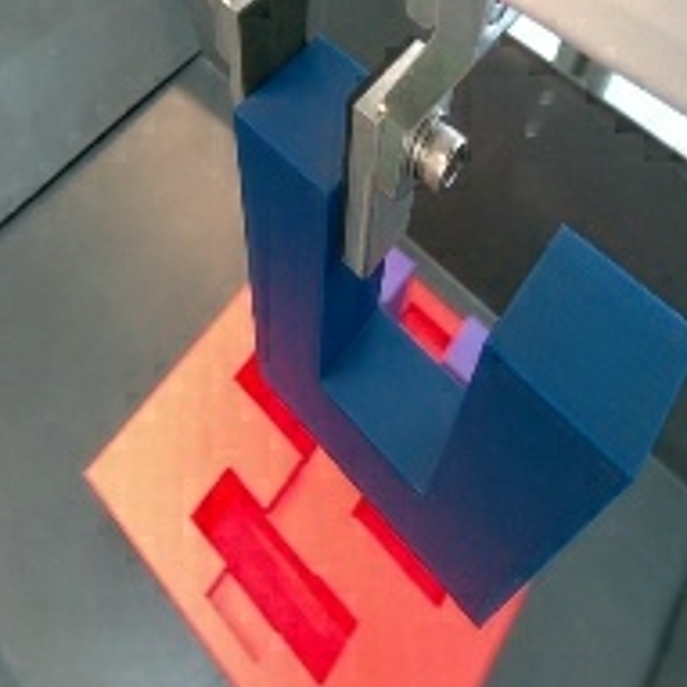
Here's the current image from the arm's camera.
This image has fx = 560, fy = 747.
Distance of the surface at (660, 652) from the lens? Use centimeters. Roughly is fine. 39 cm
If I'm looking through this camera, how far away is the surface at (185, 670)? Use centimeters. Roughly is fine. 35 cm
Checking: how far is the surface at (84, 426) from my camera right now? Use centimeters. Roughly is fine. 40 cm
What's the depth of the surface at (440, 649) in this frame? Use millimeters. 322 mm
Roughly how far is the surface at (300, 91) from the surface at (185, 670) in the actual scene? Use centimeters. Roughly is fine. 31 cm
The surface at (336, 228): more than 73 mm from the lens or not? yes
